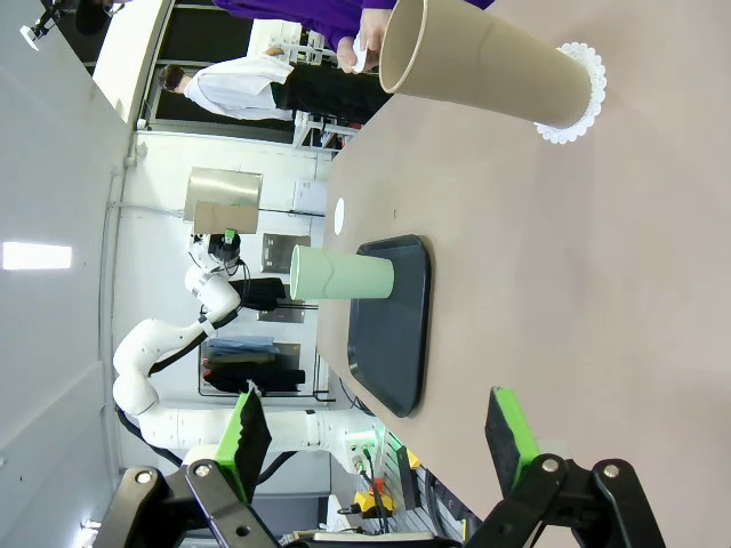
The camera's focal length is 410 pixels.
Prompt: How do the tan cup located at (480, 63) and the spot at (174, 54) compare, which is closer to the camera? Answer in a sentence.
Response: From the camera's viewpoint, the closer of the tan cup located at (480, 63) and the spot at (174, 54) is the tan cup located at (480, 63).

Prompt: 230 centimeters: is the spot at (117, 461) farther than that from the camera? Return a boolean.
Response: True

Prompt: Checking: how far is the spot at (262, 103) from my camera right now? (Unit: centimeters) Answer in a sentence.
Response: The spot at (262, 103) has a depth from the camera of 235 centimeters.

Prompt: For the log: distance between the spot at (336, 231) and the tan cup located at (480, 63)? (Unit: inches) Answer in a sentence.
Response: The spot at (336, 231) and the tan cup located at (480, 63) are 34 inches apart.

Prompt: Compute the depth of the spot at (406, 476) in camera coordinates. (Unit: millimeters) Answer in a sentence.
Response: Relative to the camera, the spot at (406, 476) sits at a depth of 867 millimeters.

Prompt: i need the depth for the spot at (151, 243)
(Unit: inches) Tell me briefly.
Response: The spot at (151, 243) sits 154 inches from the camera.

